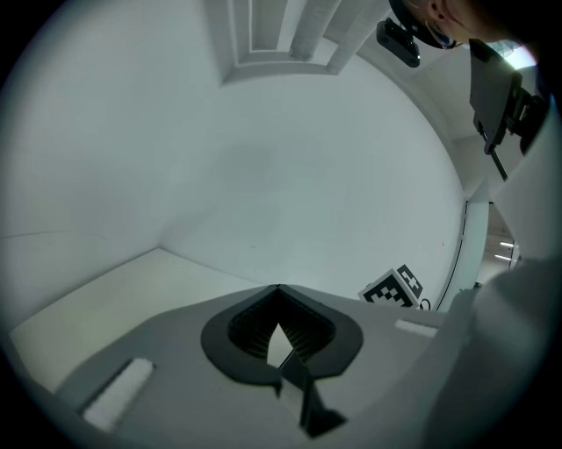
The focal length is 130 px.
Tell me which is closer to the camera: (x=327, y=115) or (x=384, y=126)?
(x=327, y=115)

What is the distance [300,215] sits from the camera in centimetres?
58.0

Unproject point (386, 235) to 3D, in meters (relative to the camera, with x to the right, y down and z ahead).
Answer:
(0.654, 0.073, 0.692)

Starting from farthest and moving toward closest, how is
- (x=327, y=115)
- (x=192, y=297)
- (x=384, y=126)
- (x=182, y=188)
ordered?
(x=384, y=126), (x=327, y=115), (x=182, y=188), (x=192, y=297)

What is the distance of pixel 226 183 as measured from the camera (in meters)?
0.513

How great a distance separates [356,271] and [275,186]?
2.107 feet

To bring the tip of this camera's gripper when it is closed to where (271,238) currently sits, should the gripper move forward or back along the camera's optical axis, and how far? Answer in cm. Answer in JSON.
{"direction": "forward", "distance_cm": 45.8}

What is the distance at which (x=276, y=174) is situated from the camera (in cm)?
54.4

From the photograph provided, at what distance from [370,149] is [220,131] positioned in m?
0.782

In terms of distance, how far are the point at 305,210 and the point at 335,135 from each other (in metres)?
0.420

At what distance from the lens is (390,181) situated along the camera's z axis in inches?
25.98

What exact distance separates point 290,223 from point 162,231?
0.583 m

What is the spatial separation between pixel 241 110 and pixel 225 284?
0.750 meters

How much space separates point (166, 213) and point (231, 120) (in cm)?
50.3

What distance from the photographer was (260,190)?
21.24 inches

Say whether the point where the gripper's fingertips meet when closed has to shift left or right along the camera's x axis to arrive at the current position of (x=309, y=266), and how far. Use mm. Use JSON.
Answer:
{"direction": "right", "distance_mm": 129}

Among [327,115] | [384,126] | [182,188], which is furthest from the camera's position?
[384,126]

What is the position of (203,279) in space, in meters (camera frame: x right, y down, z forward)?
(-0.288, 0.207, 0.430)

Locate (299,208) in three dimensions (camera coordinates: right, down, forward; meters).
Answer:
(0.079, -0.068, 0.576)

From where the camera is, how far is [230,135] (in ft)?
1.610

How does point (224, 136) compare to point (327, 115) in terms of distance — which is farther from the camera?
point (327, 115)

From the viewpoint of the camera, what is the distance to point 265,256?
57.1 centimetres

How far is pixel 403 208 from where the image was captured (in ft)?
2.309

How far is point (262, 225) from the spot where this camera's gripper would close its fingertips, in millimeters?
456

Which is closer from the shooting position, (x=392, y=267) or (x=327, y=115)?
(x=327, y=115)

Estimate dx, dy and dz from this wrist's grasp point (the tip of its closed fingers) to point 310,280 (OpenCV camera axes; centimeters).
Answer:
(13.9, 23.0, 51.4)

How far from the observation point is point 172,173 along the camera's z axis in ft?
1.491
